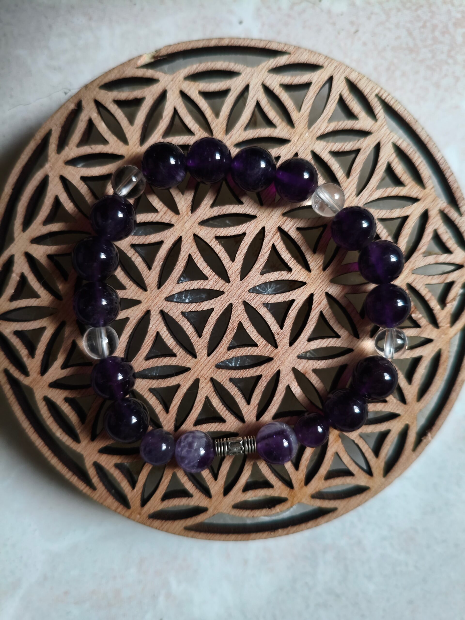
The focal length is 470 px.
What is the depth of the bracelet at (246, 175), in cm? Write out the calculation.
Edges: (74, 305), (410, 305)
Real size ~ 6.7 cm
Size in the image = 410 - 74 = 336 px
Distance from the camera = focal length * real size / size in the image = 470 * 6.7 / 336 = 9.4 cm
